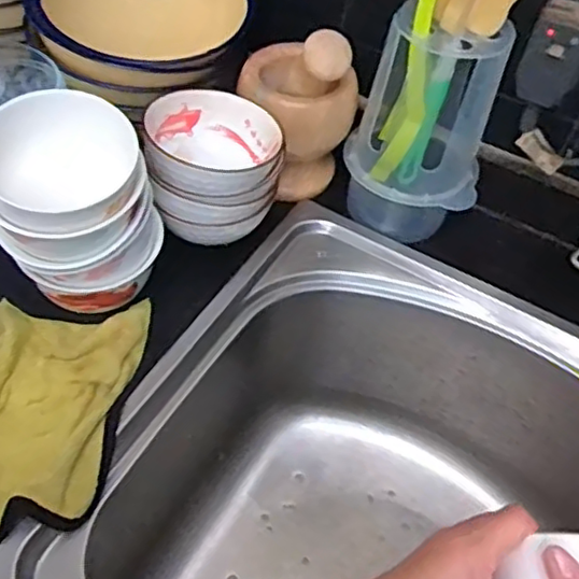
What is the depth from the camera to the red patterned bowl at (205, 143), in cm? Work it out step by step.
Edges: (144, 143), (284, 143)
Real size parallel to the image plane ≈ 11.2 cm
Size in the image = 284 - 144 = 140 px
Focal length ≈ 680 px
Distance = focal length · real size / size in the image = 680 · 11.2 / 140 = 54.4 cm
